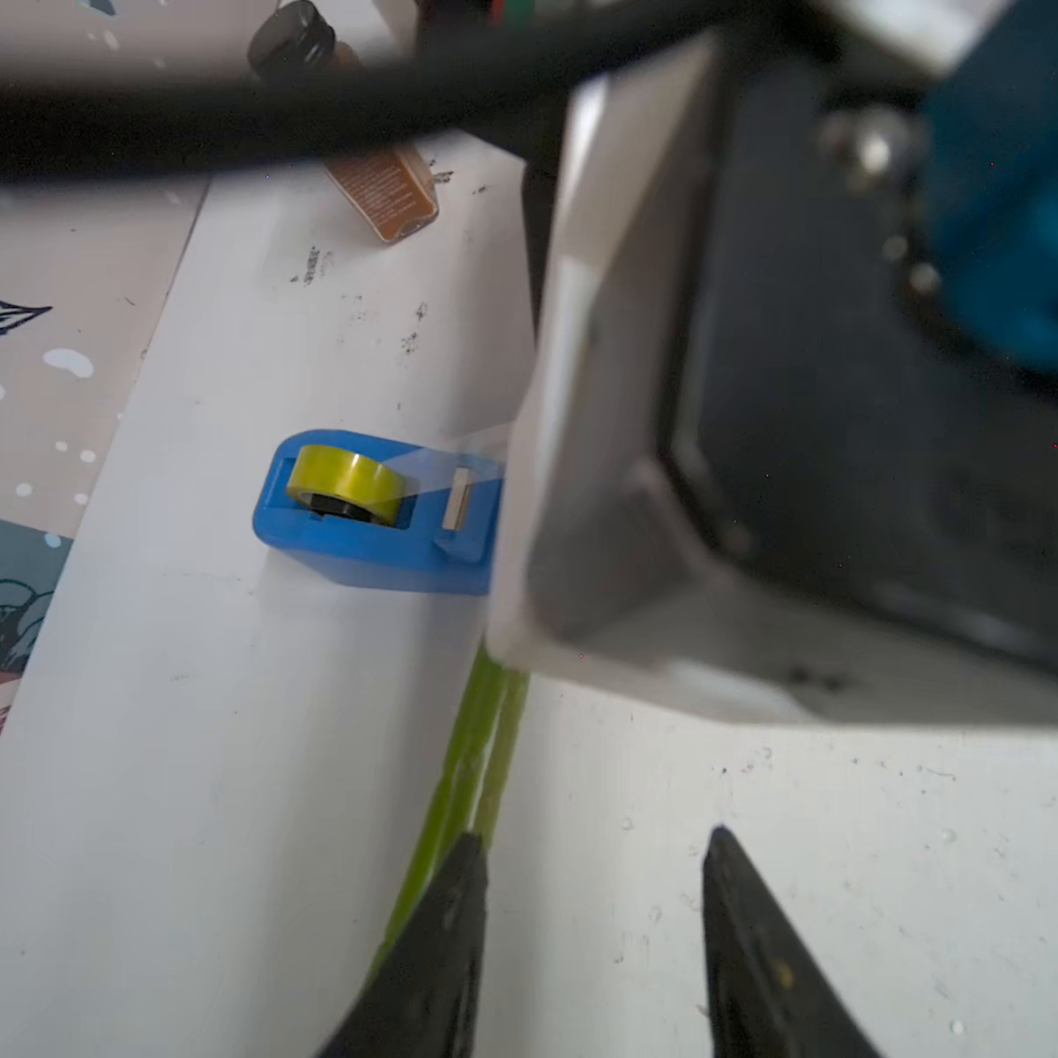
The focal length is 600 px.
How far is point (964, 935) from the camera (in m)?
0.17
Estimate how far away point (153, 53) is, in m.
0.49
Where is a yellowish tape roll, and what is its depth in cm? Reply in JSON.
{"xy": [336, 475], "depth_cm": 24.1}
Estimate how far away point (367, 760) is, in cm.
26.0
